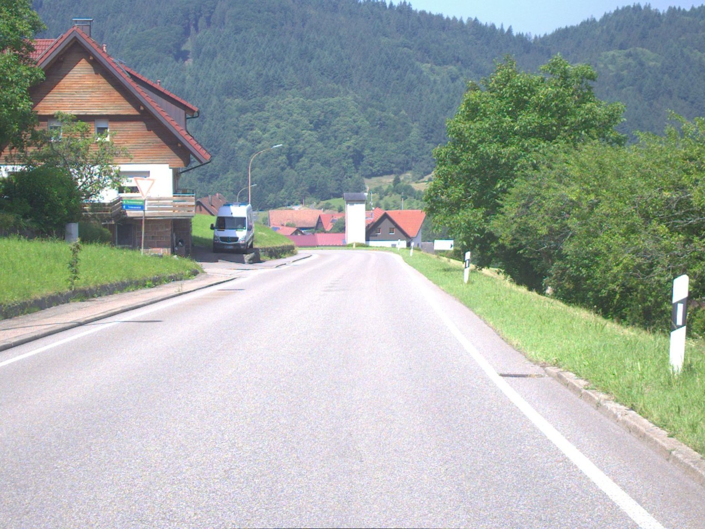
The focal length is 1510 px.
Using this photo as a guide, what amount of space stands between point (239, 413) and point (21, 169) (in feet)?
174

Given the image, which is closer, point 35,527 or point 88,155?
point 35,527

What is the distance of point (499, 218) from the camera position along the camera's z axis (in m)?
62.6

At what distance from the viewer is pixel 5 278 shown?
2804 centimetres

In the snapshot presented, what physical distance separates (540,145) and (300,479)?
46.3 meters

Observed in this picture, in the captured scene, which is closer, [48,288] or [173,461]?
[173,461]

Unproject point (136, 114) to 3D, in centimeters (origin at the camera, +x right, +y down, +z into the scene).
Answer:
(-1098, -758, 7659)

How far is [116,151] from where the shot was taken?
6735 centimetres

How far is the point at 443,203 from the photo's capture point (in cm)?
5749

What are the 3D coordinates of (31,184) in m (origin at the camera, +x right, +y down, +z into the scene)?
(-13.73, -3.39, 64.25)

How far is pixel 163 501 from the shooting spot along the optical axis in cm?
870

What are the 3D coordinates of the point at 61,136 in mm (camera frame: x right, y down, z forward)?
(-12410, -5415, 64257)

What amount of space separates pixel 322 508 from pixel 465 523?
904mm

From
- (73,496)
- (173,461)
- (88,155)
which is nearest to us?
(73,496)

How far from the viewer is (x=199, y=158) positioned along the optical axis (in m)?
77.1

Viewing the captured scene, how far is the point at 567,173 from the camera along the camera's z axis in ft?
162

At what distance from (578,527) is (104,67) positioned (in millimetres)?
70292

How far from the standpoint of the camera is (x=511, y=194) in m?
57.5

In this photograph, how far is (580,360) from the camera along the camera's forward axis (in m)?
17.1

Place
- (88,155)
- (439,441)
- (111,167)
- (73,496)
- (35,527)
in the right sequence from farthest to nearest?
1. (111,167)
2. (88,155)
3. (439,441)
4. (73,496)
5. (35,527)

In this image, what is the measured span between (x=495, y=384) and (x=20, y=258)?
1857 cm

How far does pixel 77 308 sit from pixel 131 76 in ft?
154

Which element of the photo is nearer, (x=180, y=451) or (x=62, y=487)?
(x=62, y=487)
